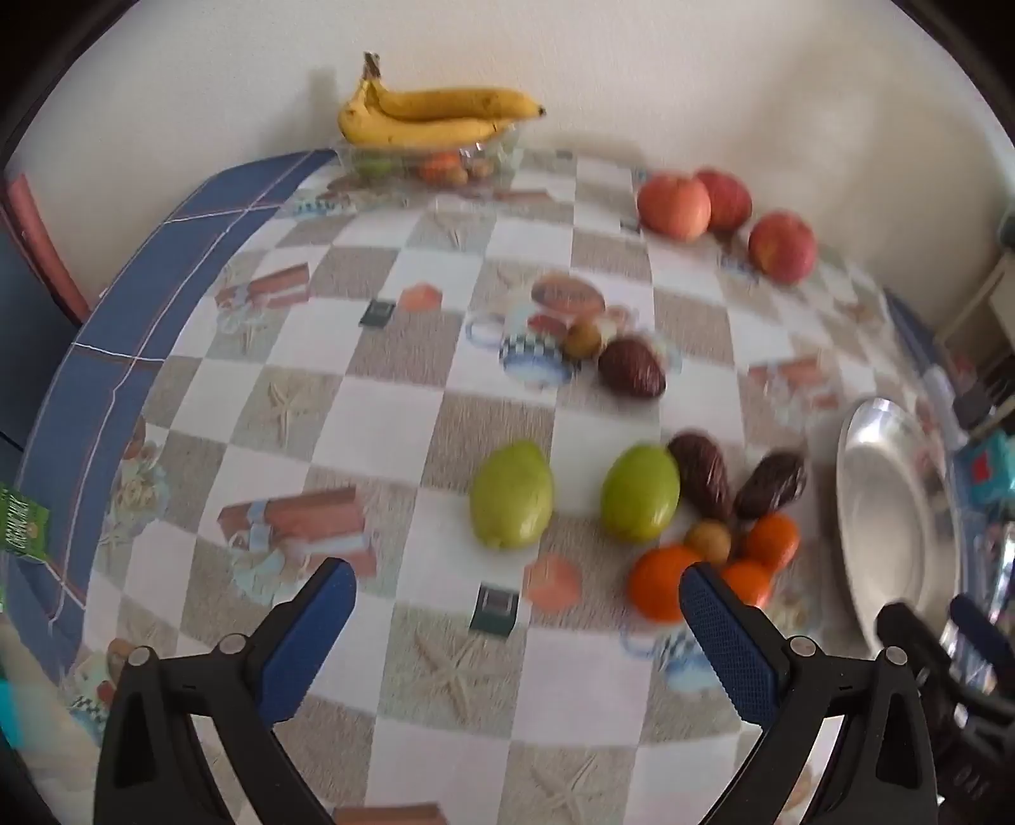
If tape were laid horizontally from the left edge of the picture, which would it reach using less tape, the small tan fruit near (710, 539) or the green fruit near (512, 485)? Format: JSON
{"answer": "the green fruit"}

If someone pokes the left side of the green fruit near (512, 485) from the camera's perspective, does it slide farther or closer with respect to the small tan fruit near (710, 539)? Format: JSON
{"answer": "closer"}

